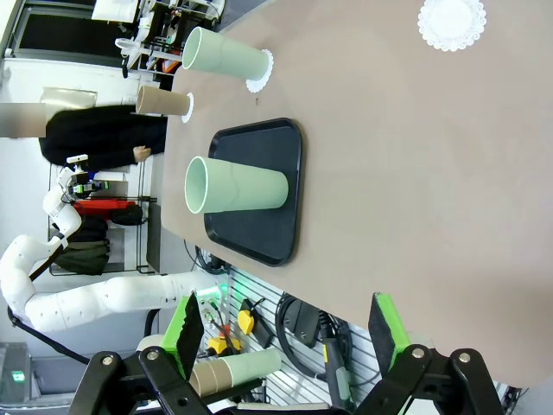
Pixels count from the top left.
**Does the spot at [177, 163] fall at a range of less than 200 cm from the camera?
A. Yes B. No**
A. Yes

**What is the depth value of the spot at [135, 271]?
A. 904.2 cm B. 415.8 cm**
B. 415.8 cm

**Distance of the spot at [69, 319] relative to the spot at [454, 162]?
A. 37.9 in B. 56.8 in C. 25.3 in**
A. 37.9 in

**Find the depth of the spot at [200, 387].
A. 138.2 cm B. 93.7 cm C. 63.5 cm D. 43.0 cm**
C. 63.5 cm

